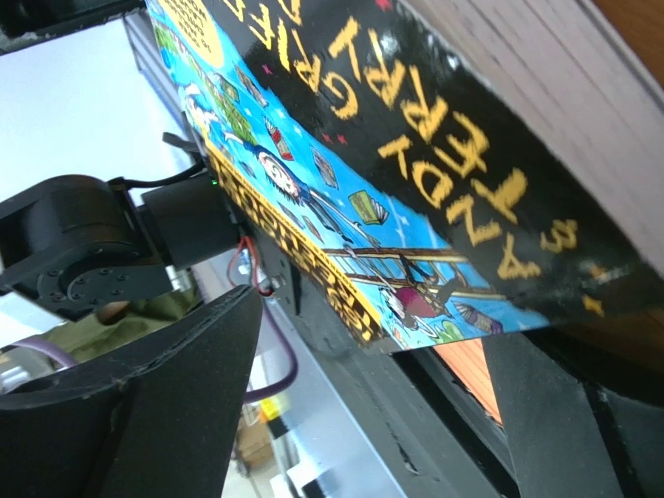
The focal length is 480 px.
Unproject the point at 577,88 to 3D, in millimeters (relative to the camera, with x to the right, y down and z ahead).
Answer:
(31, -20, 57)

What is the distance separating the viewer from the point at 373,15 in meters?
0.066

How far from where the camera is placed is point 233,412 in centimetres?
12.6

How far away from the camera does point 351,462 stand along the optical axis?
0.415 metres

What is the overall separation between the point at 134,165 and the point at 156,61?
0.245 metres

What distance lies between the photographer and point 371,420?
31.0cm

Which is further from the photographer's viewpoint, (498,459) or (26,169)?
(26,169)

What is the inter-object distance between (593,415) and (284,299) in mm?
293

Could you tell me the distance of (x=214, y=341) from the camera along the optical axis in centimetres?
11.2

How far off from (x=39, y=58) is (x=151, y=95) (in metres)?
0.113

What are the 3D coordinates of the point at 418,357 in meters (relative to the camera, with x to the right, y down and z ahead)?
(0.042, 0.053, 0.229)

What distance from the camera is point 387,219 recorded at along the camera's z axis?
0.102 metres

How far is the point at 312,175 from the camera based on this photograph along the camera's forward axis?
122 mm

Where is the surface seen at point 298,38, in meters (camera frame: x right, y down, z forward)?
(-0.006, -0.038, 0.087)

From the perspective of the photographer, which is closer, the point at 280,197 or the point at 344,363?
the point at 280,197

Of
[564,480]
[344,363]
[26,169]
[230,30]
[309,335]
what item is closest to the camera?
[564,480]

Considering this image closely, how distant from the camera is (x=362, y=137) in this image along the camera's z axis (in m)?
0.089

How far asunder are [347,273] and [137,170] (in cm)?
62.2

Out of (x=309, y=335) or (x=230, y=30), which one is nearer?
(x=230, y=30)

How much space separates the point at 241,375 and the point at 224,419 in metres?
0.014

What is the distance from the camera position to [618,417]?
0.065 meters

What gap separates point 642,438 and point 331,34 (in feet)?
0.245

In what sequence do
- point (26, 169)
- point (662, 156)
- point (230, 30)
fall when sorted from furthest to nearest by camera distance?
point (26, 169) → point (230, 30) → point (662, 156)
